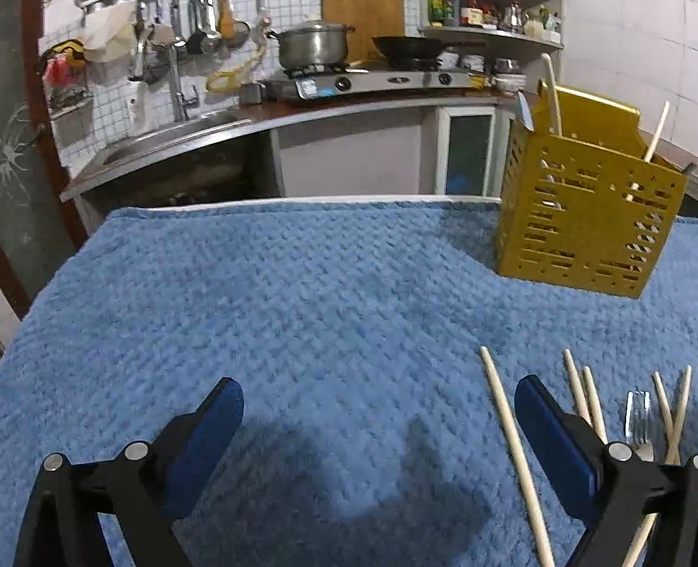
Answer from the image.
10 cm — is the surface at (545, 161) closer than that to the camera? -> No.
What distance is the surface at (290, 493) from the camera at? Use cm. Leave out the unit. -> 15.2
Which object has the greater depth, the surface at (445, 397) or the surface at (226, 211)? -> surface at (226, 211)
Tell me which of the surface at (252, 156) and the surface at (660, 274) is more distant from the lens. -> surface at (252, 156)
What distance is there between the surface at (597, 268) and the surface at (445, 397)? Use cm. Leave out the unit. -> 18.3
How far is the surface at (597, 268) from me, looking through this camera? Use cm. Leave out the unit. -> 23.9
